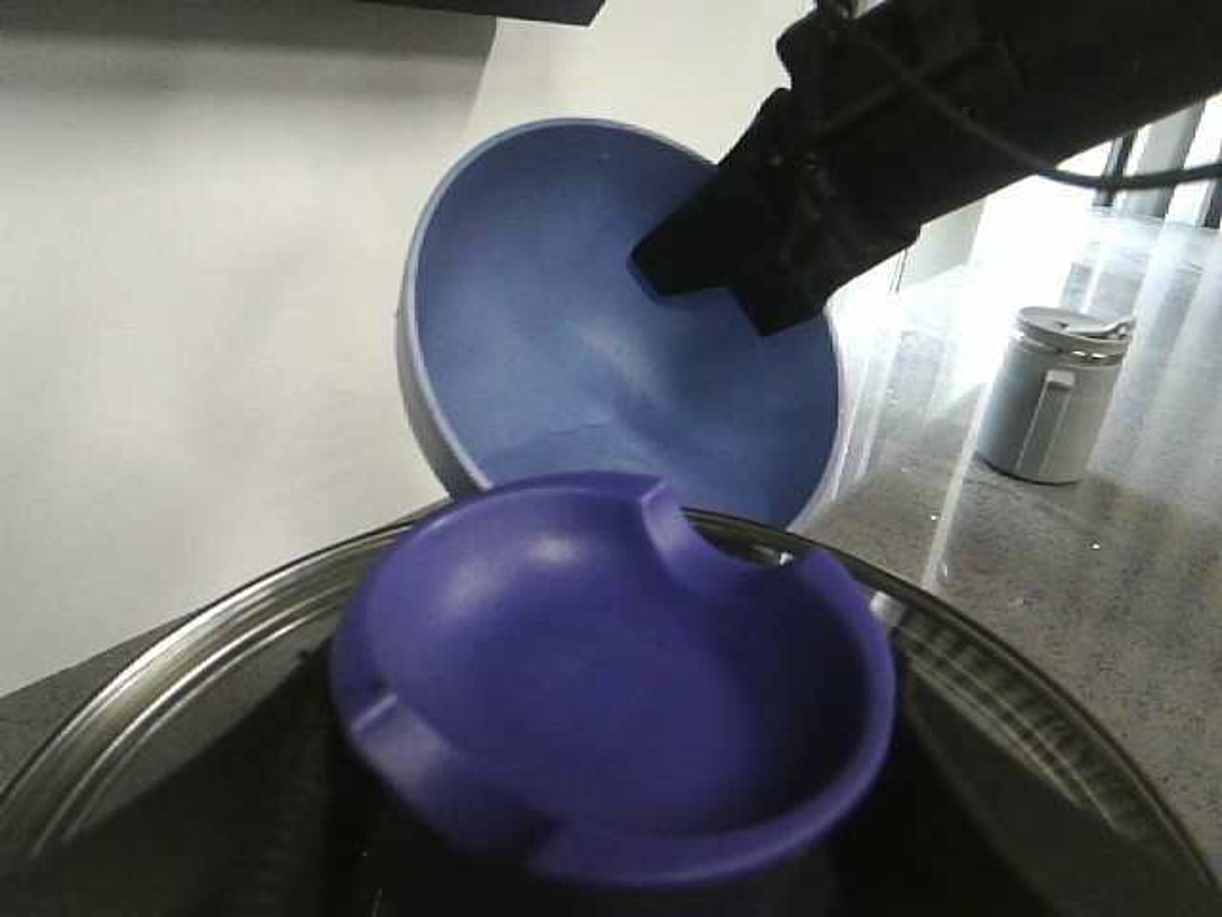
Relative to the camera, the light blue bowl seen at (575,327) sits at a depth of 0.340m.
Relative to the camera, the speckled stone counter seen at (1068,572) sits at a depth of 0.636m.
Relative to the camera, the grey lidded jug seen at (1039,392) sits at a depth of 0.724m.
